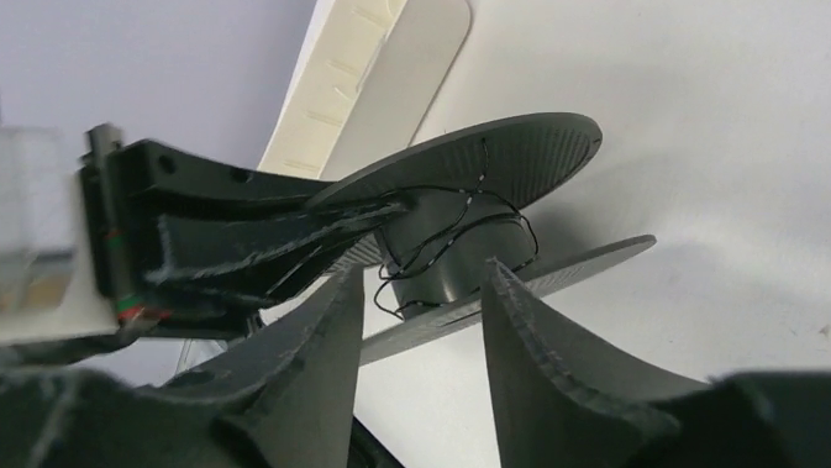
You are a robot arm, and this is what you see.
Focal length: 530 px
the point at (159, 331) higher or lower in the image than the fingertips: lower
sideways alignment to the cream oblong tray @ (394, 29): 20 mm left
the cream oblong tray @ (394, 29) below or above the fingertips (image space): above
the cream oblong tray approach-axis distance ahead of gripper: 294 mm
